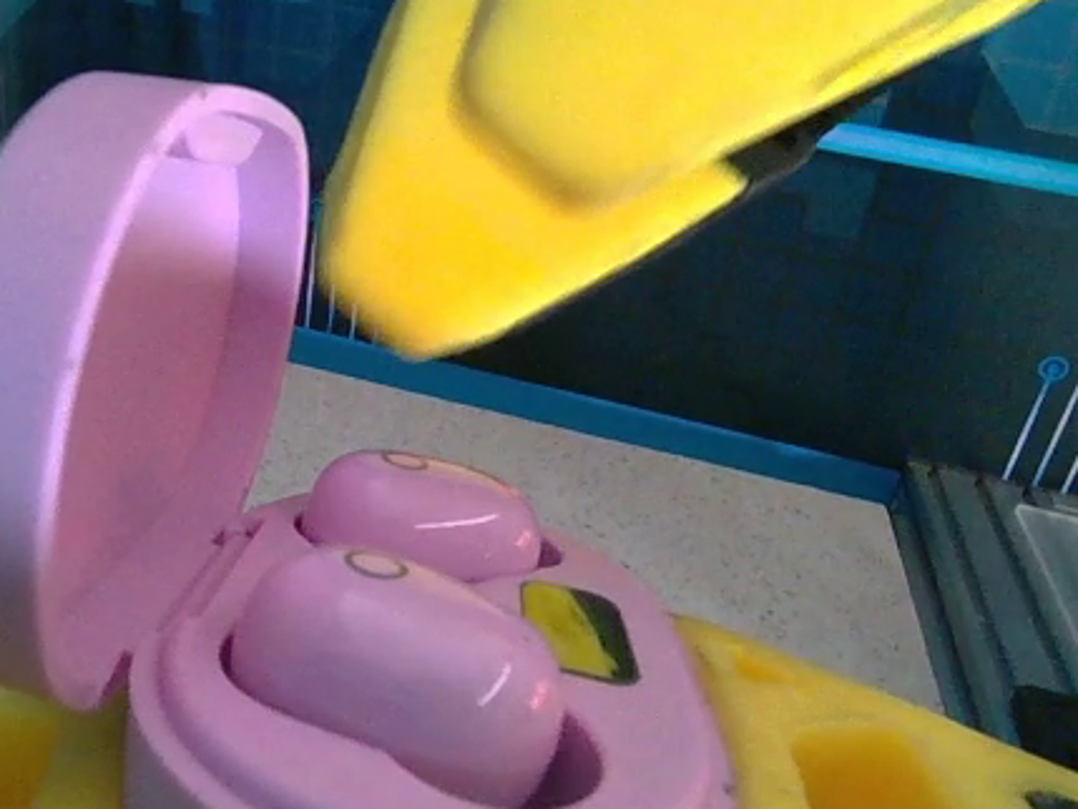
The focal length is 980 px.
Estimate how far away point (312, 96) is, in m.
0.682
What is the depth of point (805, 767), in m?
0.066
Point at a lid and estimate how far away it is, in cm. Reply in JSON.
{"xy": [199, 212], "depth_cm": 8.2}
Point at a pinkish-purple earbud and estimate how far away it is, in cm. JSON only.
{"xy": [441, 513], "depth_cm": 8.4}
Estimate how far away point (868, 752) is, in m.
0.066
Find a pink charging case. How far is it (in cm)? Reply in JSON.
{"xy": [89, 548], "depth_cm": 7.0}
